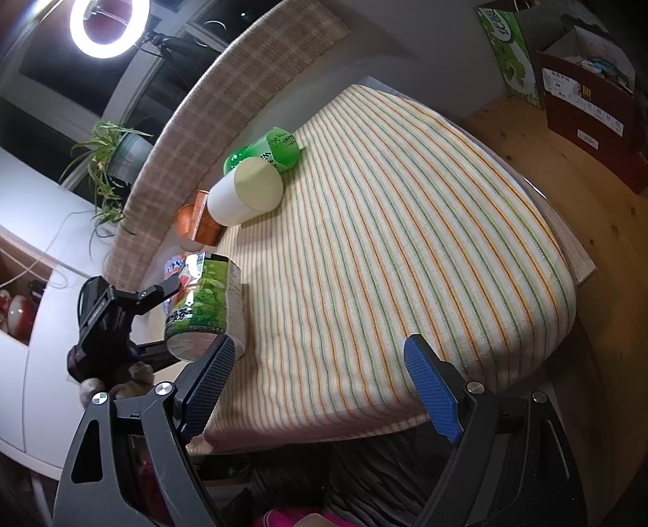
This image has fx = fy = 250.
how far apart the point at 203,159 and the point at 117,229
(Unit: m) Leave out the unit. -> 0.329
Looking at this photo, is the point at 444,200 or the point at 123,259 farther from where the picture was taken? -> point at 123,259
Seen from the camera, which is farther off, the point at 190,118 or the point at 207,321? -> point at 190,118
